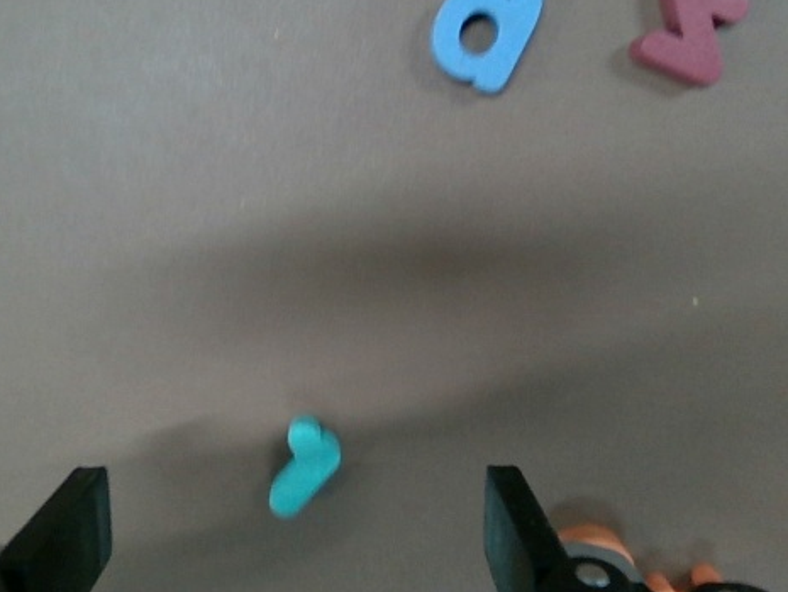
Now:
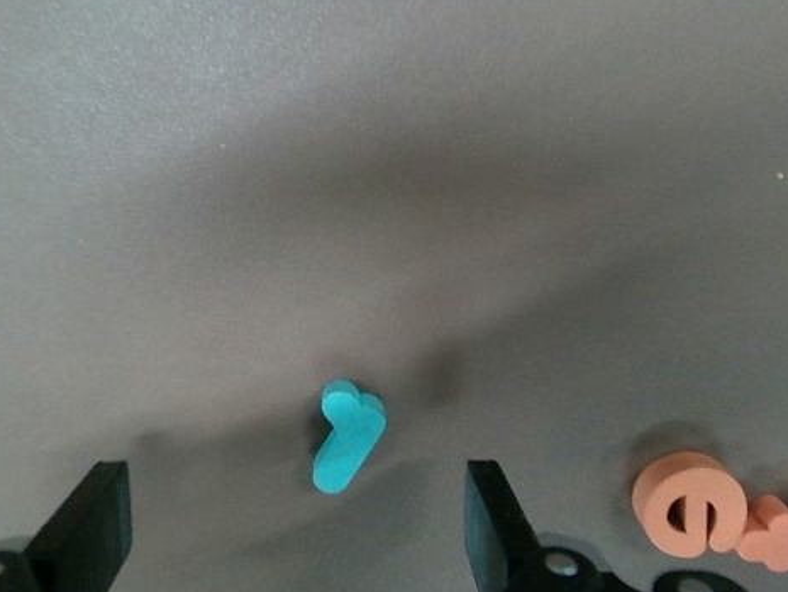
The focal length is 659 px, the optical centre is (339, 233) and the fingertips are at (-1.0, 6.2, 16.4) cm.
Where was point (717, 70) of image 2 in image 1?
[654, 207]
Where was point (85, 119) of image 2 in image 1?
[129, 159]
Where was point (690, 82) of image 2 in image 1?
[632, 213]
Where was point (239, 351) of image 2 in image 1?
[223, 378]
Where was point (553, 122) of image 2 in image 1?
[518, 228]
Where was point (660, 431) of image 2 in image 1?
[572, 504]
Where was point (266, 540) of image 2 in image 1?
[217, 553]
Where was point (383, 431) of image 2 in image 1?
[337, 467]
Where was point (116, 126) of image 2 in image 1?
[155, 169]
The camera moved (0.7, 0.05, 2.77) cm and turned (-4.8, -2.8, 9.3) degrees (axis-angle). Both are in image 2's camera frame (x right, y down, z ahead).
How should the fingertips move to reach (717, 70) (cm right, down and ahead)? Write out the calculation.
Same point in image 1: (654, 207)
Lens distortion: small
Without the rotation = (654, 207) rotated by (4.8, 2.8, -9.3) degrees = (685, 95)
Parallax in x = 685 - 717 = -32 px
Pixels from centre = 685 - 339 = 346 px
Depth = (focal length * move right - pixels from centre * move ahead) / parallax = (659 * 0.7 - 346 * 2.77) / (-32) = (461.3 - 958.42) / (-32) = -497.12 / (-32) = 15.5 cm
Right of the camera = (x - centre x) * depth / focal length = (717 - 339) * 15.5 / 659 = 8.9 cm
Down from the camera = (y - centre y) * depth / focal length = (70 - 233) * 15.5 / 659 = -3.8 cm
From the fingertips = (right, down, depth) - fingertips = (8.9, -3.8, 15.5) - (-1.0, 6.2, 16.4) = (9.9, -10.0, -0.9) cm
Between the fingers? no
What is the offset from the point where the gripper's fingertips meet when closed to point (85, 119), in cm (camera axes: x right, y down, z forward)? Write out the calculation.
Same point in image 1: (129, 159)
Lens distortion: small
Without the rotation = (129, 159) rotated by (4.8, 2.8, -9.3) degrees = (148, 137)
Parallax in x = 148 - 85 = 63 px
Pixels from centre = 148 - 339 = -191 px
Depth = (focal length * move right - pixels from centre * move ahead) / parallax = (659 * 0.7 - (-191) * 2.77) / 63 = (461.3 - (-529.07)) / 63 = 990.37 / 63 = 15.7 cm
Right of the camera = (x - centre x) * depth / focal length = (85 - 339) * 15.7 / 659 = -6.1 cm
Down from the camera = (y - centre y) * depth / focal length = (119 - 233) * 15.7 / 659 = -2.7 cm
From the fingertips = (right, down, depth) - fingertips = (-6.1, -2.7, 15.7) - (-1.0, 6.2, 16.4) = (-5.1, -8.9, -0.7) cm
Between the fingers? no
